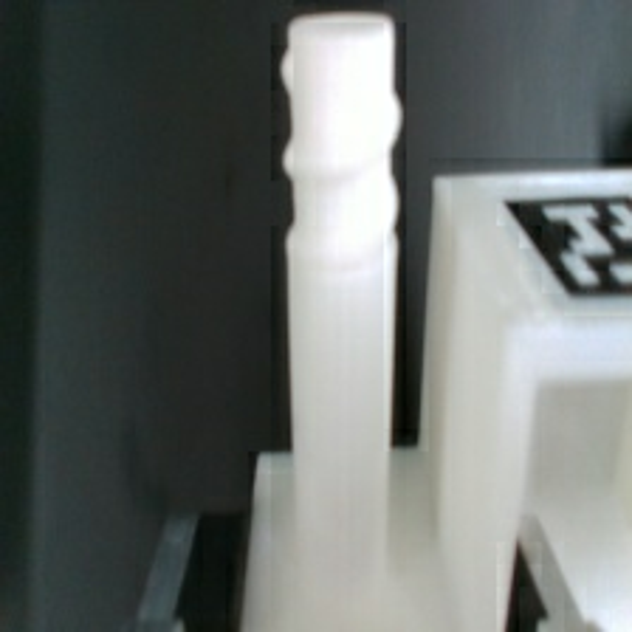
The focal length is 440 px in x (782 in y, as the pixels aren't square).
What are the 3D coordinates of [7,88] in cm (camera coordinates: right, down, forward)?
(-11.3, -4.5, 16.0)

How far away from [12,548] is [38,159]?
3.02 inches

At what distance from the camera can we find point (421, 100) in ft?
0.489

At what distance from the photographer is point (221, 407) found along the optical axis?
151 mm

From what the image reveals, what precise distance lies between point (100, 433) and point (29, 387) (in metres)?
0.027

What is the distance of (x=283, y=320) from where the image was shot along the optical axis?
150 millimetres

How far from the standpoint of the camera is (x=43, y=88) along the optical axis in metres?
0.159

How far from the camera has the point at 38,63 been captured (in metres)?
0.159

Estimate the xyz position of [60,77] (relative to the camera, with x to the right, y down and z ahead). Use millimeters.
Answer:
(-92, -47, 159)

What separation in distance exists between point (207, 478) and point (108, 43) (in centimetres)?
9.3

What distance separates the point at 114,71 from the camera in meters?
0.157

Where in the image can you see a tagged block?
(543, 311)

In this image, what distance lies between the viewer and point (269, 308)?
15.1 centimetres

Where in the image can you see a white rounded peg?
[342, 227]

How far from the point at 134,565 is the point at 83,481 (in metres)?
0.024

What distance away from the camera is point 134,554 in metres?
0.151
